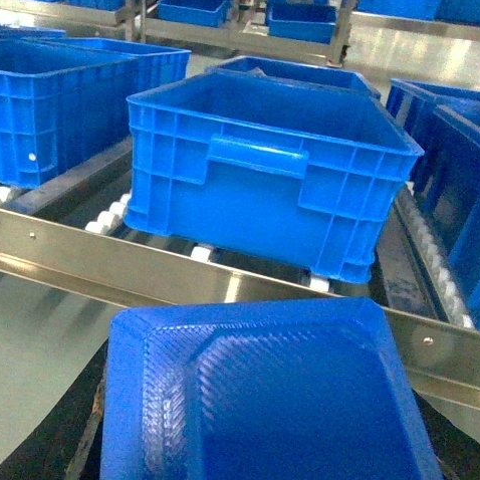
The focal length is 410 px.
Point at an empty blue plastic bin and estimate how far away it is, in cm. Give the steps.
Location: (266, 178)
Opposite edges: (130, 123), (398, 190)
Apparent size = √((398 − 130)² + (190 − 123)²) = 276 px
Real size ≈ 29.7 cm
Distance from the camera = focal length × real size / apparent size = 410 × 29.7 / 276 = 44.1 cm
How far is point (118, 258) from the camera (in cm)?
48.1
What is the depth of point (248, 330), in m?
0.07
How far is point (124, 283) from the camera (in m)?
0.50
